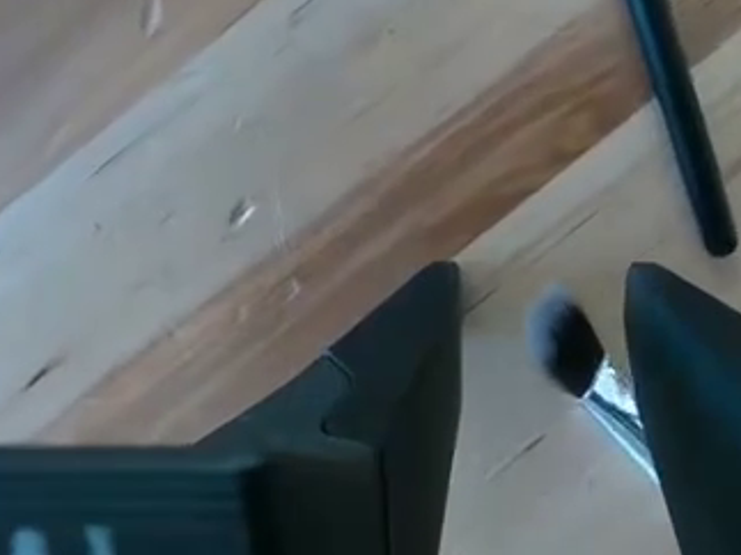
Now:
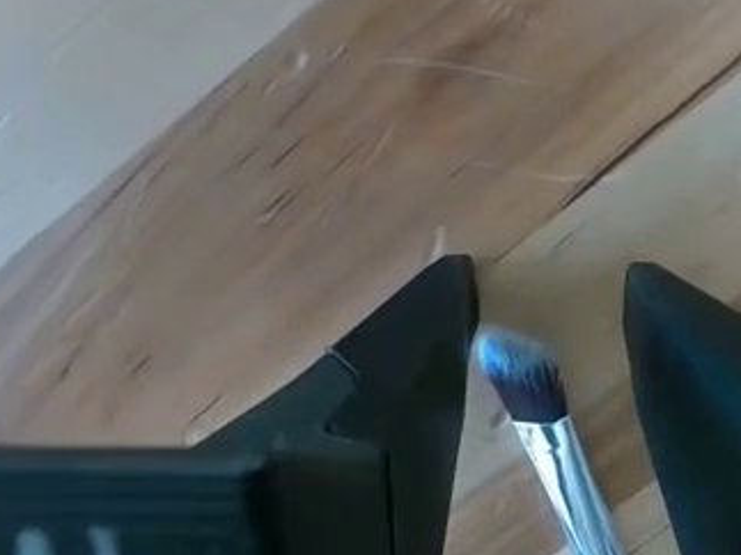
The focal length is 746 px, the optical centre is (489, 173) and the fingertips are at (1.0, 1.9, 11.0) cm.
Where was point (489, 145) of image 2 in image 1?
out of view
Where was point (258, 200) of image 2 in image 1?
out of view
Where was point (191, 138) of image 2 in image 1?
out of view
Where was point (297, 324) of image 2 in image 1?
[2, 94]
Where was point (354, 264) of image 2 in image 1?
[56, 32]
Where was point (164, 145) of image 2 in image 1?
out of view
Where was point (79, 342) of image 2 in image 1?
out of view
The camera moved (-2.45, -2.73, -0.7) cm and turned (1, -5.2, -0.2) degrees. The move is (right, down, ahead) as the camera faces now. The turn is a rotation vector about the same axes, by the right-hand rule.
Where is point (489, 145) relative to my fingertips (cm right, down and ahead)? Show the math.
Match in image 1: out of view, so can't triangulate
Depth by eye ≈ 9.7 cm
Right of the camera = (x - centre x) · depth / focal length = (489 - 489) · 9.7 / 746 = 0.0 cm
Down from the camera = (y - centre y) · depth / focal length = (145 - 173) · 9.7 / 746 = -0.4 cm
Offset = (right, down, depth) - fingertips = (0.0, -0.4, 9.7) - (1.0, 1.9, 11.0) = (-1.0, -2.3, -1.3) cm
Would closing now pinch that exact spot? no
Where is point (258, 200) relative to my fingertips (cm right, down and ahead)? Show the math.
Match in image 1: out of view, so can't triangulate
Depth by eye ≈ 9.7 cm
Right of the camera = (x - centre x) · depth / focal length = (258 - 489) · 9.7 / 746 = -3.0 cm
Down from the camera = (y - centre y) · depth / focal length = (200 - 173) · 9.7 / 746 = 0.4 cm
Offset = (right, down, depth) - fingertips = (-3.0, 0.4, 9.7) - (1.0, 1.9, 11.0) = (-4.0, -1.5, -1.3) cm
Would closing now pinch that exact spot? no
